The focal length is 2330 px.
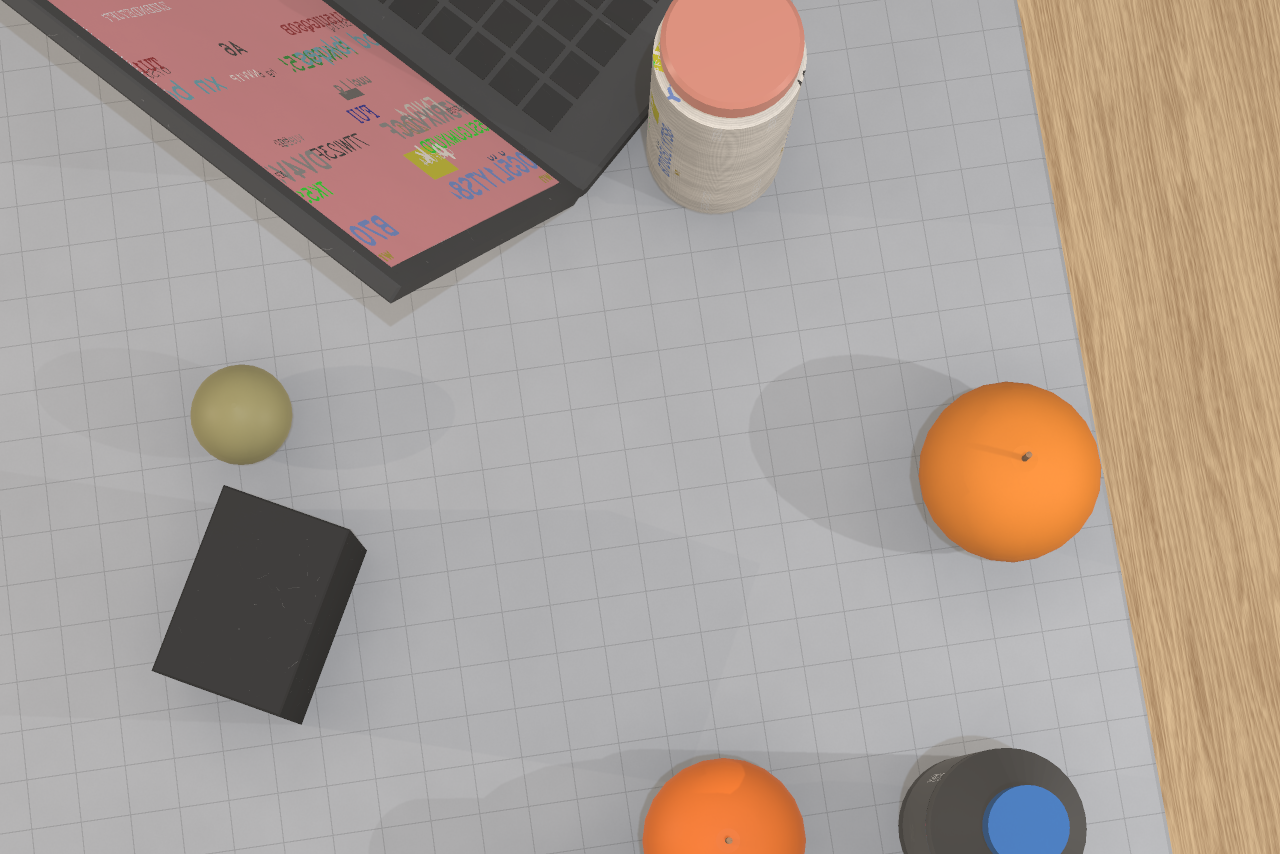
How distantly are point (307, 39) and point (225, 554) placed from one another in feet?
0.726

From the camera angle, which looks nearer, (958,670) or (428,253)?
(428,253)

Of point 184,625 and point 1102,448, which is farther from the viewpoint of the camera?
point 1102,448

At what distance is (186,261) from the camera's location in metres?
1.027

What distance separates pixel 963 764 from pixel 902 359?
0.205 m

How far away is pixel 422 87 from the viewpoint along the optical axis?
101.2cm

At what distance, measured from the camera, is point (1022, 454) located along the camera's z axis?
3.109 ft

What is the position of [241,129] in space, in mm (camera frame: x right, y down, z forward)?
(-149, -112, 874)

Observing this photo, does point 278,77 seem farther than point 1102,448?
No

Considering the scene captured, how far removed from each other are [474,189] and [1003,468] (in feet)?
0.800

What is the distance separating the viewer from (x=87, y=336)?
1020mm

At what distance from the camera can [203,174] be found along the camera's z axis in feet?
3.391

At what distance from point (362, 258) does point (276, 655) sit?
0.176m

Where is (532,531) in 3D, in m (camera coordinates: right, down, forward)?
(-0.047, 0.045, 1.009)

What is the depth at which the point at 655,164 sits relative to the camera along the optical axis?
1.009 meters

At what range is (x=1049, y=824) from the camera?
0.853 meters

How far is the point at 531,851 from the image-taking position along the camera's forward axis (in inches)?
38.79
